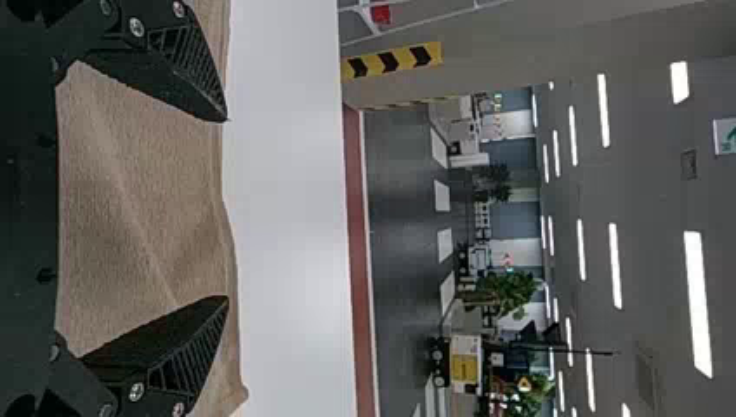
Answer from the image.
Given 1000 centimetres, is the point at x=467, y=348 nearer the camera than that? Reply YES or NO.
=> YES.
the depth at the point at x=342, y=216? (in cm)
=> 62.1 centimetres.
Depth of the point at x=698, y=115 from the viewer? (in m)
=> 3.140 metres.
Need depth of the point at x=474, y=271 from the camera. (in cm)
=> 921.0 centimetres.
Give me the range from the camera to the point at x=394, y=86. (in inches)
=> 98.2 inches.
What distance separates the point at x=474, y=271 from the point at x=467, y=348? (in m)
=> 4.146 metres.
